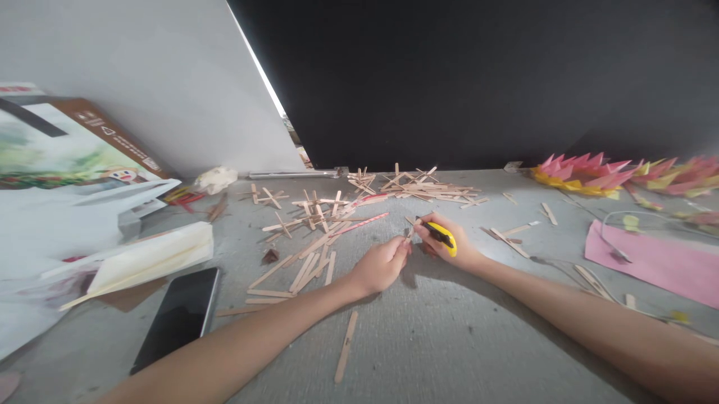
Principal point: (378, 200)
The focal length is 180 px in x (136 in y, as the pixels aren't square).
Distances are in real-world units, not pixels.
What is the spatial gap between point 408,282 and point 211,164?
753 mm

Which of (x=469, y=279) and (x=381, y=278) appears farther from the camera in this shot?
(x=469, y=279)

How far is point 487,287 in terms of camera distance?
1.000 ft

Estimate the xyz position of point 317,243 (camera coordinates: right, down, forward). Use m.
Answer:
(-0.134, 0.127, 0.394)

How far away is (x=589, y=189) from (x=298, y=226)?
2.545 ft

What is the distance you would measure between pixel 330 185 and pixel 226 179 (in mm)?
351

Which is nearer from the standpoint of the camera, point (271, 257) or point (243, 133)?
point (271, 257)

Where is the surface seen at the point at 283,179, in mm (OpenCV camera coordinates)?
(-329, -98, 618)

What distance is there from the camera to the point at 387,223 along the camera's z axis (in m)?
0.43

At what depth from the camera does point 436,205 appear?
474 millimetres

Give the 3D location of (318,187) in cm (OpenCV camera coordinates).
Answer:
(-19.2, -5.7, 57.0)

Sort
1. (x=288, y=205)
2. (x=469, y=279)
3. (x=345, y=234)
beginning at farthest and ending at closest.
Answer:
(x=288, y=205)
(x=345, y=234)
(x=469, y=279)

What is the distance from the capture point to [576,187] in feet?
1.60

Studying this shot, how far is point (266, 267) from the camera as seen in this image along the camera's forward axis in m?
0.36

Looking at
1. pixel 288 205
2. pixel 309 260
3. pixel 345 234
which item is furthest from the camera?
pixel 288 205

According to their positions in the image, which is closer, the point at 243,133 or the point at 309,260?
the point at 309,260

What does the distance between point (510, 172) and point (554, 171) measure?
0.363 ft

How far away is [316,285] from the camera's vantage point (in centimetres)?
32.2

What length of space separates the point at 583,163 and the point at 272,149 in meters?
0.93

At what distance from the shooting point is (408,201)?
19.43 inches

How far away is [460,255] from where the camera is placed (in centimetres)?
28.8

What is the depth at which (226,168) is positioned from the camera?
0.58 metres

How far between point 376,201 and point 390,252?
0.767 feet
